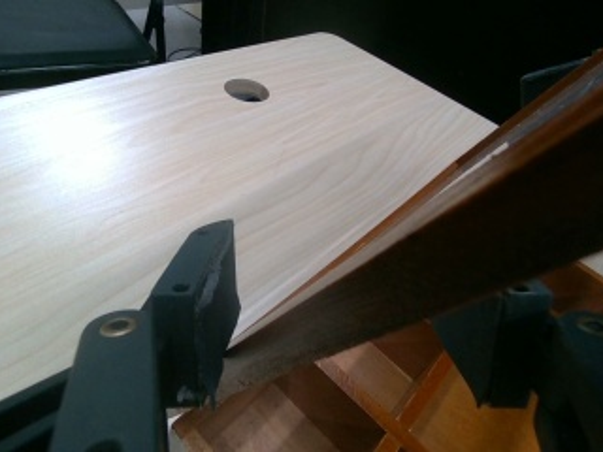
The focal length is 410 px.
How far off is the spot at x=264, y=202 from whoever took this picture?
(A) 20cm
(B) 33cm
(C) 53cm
B
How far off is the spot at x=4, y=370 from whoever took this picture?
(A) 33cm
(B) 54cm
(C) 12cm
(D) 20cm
D
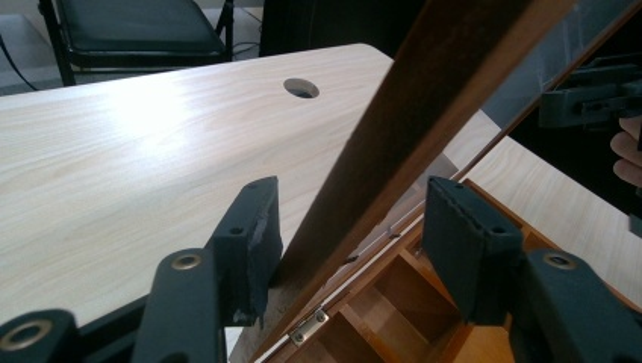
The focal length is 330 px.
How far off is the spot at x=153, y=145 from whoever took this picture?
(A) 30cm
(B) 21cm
A
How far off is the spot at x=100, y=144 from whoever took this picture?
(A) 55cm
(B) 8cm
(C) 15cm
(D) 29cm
D
